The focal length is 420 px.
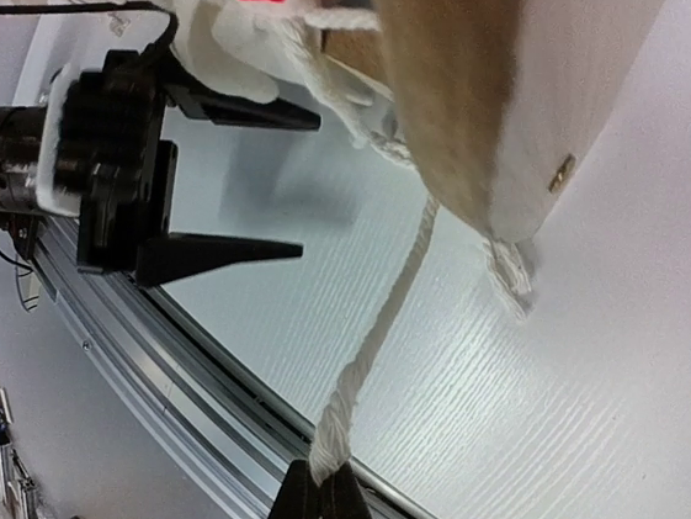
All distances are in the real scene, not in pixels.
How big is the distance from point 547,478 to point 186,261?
0.706 feet

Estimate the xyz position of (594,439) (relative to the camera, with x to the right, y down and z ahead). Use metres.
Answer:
(0.130, 0.092, 0.181)

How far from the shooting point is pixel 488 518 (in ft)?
0.678

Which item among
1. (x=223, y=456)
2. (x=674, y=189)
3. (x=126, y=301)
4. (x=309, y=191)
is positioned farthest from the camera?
(x=126, y=301)

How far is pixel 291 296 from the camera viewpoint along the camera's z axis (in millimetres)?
262

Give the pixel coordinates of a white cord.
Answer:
(373, 340)

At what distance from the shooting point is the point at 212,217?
0.958 feet

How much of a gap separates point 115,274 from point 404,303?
27.1 centimetres

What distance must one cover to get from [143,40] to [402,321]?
0.343 meters

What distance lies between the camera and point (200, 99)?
0.621 feet

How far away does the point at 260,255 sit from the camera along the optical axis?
191mm

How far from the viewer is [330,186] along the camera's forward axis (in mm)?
246

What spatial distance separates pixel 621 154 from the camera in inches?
6.75

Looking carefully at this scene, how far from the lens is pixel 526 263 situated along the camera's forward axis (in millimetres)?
197

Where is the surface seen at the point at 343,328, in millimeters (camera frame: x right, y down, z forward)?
(-1, 40, 246)

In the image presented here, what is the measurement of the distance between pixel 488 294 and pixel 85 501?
0.555 meters

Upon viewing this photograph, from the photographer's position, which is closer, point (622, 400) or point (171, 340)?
point (622, 400)

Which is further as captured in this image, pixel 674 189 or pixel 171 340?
pixel 171 340
